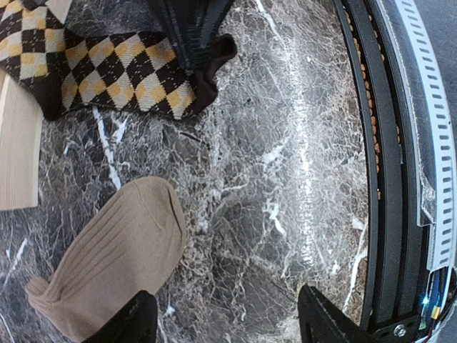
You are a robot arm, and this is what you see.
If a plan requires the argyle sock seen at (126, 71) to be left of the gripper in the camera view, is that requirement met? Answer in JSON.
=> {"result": "yes"}
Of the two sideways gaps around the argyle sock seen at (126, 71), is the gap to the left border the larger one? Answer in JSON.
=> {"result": "no"}
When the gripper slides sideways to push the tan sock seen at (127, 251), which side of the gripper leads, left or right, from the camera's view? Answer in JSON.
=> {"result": "left"}
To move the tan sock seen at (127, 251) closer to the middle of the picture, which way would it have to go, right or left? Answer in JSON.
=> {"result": "right"}
